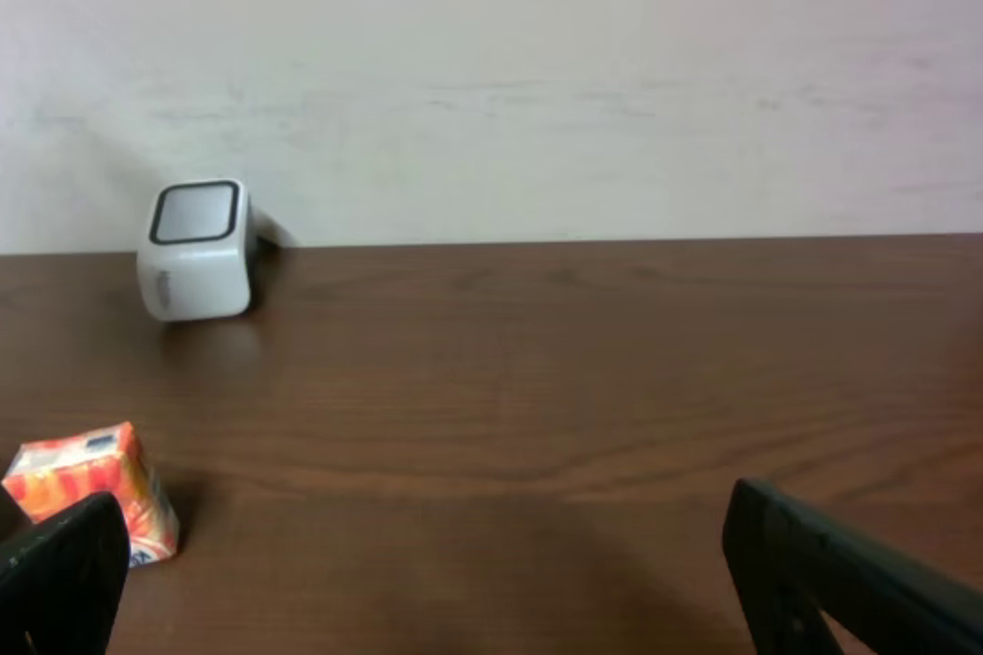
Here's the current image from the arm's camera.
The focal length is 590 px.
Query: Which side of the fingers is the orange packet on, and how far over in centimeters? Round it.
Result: left: 15
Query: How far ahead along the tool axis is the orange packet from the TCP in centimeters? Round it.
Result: 13
